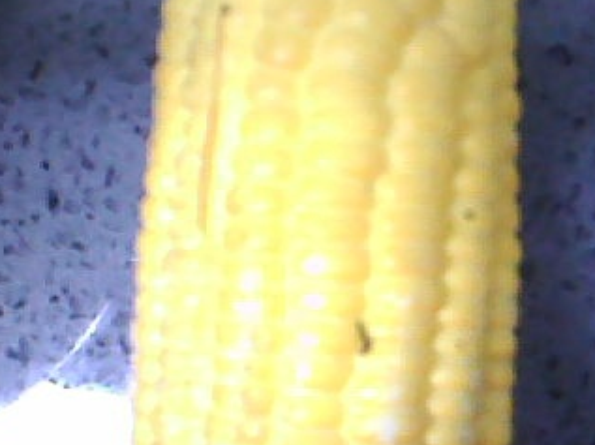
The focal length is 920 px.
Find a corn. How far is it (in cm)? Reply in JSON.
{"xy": [329, 241], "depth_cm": 8.8}
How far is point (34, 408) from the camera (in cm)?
14.5
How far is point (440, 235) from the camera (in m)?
0.090
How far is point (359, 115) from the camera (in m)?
0.088
